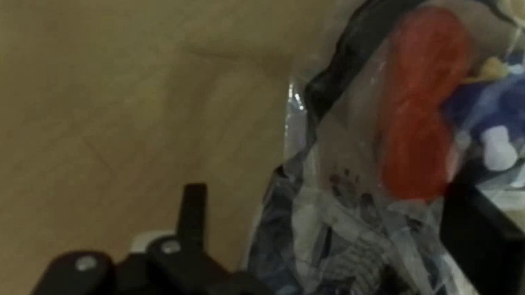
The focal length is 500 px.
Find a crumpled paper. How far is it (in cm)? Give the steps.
Position in the image: (415, 110)
Edge pixels: (406, 199), (438, 8)
Size in the image = √((438 − 406)² + (199 − 8)²) = 194 px
Real size ≈ 5.7 cm
Distance = focal length × real size ÷ size in the image = 500 × 5.7 ÷ 194 = 14.7 cm
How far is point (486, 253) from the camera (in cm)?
13.6
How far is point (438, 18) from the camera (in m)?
0.14
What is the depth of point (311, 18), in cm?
18.6
